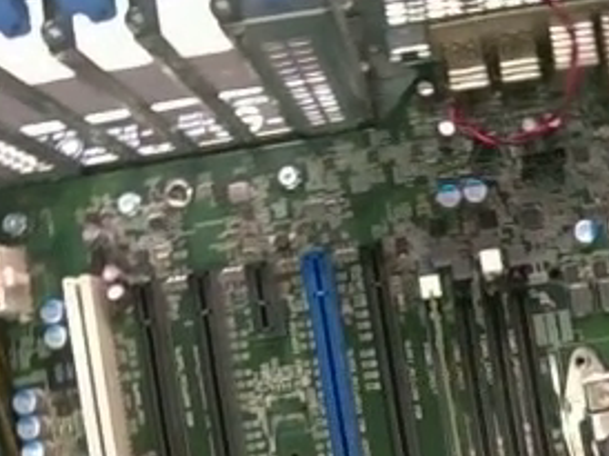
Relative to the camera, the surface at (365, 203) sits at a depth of 0.322 m.
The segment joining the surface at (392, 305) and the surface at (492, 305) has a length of 0.036 m.
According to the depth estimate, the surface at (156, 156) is 0.330 m from the camera.
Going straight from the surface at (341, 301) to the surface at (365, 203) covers 0.037 m.
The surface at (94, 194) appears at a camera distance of 0.339 m.
